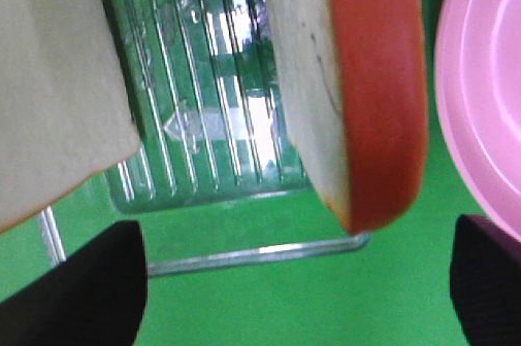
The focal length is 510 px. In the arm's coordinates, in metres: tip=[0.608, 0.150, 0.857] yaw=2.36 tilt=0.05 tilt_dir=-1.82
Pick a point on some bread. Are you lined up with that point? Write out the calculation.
Bread: pixel (50, 116)
Where the gripper would land: (299, 121)
Gap right in the image ≈ -0.089 m
Gap up in the image ≈ 0.010 m
Image right, in the arm's axes = (cos(yaw), sin(yaw)) = (cos(2.36), sin(2.36)) = (-0.710, 0.704)
Image up, in the arm's axes = (-sin(yaw), cos(yaw)) = (-0.704, -0.710)
Move = gap right · image right + gap up · image up = -0.089 · (-0.710, 0.704) + 0.010 · (-0.704, -0.710) = (0.056, -0.070) m
New position = tip + move = (0.608, 0.150) + (0.056, -0.070) = (0.664, 0.080) m
Distance to move = √(0.056² + (-0.070)²) = 0.090 m
Lined up (within 0.02 m)? 0.090 ≥ 0.02, so no
